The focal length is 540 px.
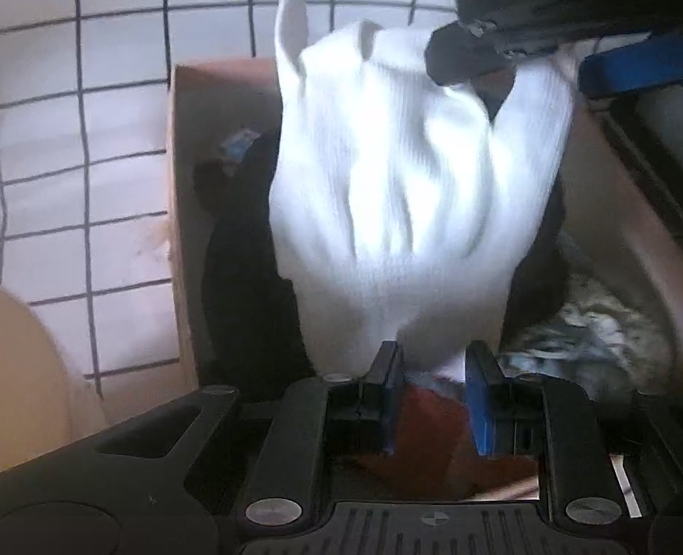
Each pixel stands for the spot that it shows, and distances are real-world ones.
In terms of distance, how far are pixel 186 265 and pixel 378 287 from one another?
60mm

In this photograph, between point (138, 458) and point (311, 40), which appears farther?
point (311, 40)

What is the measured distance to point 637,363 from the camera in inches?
7.10

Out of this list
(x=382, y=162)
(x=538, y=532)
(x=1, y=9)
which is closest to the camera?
(x=538, y=532)

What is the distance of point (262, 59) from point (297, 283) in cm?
11.1

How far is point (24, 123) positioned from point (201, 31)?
102mm

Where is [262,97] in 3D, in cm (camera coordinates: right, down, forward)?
(-3.6, -7.7, 22.6)

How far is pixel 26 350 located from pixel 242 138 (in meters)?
0.138

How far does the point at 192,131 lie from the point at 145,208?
0.060 metres

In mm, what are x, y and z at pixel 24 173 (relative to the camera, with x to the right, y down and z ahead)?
(-157, -45, 228)

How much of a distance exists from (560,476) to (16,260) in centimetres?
24.3

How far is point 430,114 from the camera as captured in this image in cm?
14.6

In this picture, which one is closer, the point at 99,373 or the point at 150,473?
the point at 150,473

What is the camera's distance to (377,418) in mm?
101

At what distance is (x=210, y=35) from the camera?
25.4 cm

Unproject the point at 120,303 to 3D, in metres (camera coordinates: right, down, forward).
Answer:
(-0.096, 0.013, 0.221)

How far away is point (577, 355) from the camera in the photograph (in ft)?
0.585

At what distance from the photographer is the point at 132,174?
25.4 cm

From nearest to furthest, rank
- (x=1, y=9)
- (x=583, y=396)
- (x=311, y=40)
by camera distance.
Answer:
1. (x=583, y=396)
2. (x=1, y=9)
3. (x=311, y=40)

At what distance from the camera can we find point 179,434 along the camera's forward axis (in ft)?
0.276

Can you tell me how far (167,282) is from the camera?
0.228 m

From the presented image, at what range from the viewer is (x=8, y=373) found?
0.331 feet
